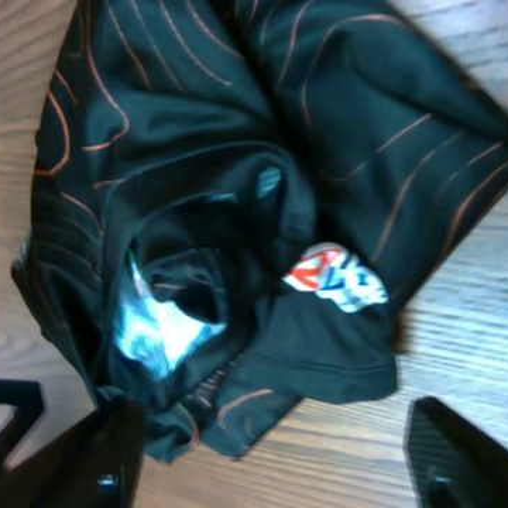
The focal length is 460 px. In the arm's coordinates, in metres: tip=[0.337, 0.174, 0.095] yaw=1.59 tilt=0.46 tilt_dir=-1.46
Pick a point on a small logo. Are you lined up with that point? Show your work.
Small logo: at (329, 274)
Going straight down, the gripper lands at: (377, 260)
Error right in the picture ≈ -0.015 m
Error up in the picture ≈ -0.007 m
Picture right, in the arm's axes = (cos(yaw), sin(yaw)) = (cos(1.59), sin(1.59)) = (-0.019, 1.000)
Picture up, in the arm's axes = (-sin(yaw), cos(yaw)) = (-1.000, -0.019)
Move = error right × picture right + error up × picture up = -0.015 × (-0.019, 1.000) + (-0.007) × (-1.000, -0.019) = (0.007, -0.015) m
Goal = tip + move = (0.337, 0.174) + (0.007, -0.015) = (0.344, 0.159) m
Distance to move = √(0.007² + (-0.015)²) = 0.017 m
Lined up (within 0.02 m)? 0.017 < 0.02, so yes
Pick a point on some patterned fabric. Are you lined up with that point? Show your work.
Patterned fabric: at (267, 127)
Going straight down, the gripper lands at: (377, 260)
Error right in the picture ≈ -0.040 m
Error up in the picture ≈ 0.042 m
Picture right, in the arm's axes = (cos(yaw), sin(yaw)) = (cos(1.59), sin(1.59)) = (-0.019, 1.000)
Picture up, in the arm's axes = (-sin(yaw), cos(yaw)) = (-1.000, -0.019)
Move = error right × picture right + error up × picture up = -0.040 × (-0.019, 1.000) + 0.042 × (-1.000, -0.019) = (-0.041, -0.041) m
Goal = tip + move = (0.337, 0.174) + (-0.041, -0.041) = (0.296, 0.133) m
Distance to move = √((-0.041)² + (-0.041)²) = 0.058 m
Lined up (within 0.02 m)? 0.058 ≥ 0.02, so no
